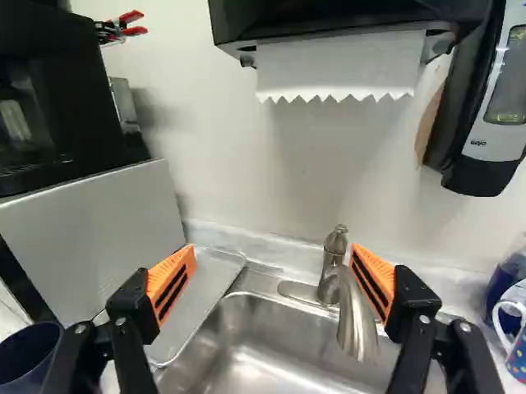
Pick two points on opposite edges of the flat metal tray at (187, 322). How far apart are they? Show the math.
Real span ≈ 30.5 cm
Opposite edges: (167, 365), (222, 250)
Span in pixels = √((222 − 167)² + (365 − 250)²) = 127 px
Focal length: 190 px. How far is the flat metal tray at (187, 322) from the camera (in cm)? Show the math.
Distance = focal length × real span ÷ span in pixels = 190 × 30.5 ÷ 127 = 45.6 cm
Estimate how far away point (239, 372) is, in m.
0.496
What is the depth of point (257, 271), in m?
0.557
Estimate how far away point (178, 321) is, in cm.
42.2
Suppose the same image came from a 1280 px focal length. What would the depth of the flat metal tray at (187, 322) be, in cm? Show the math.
Distance = focal length × real span ÷ span in pixels = 1280 × 30.5 ÷ 127 = 307.4 cm
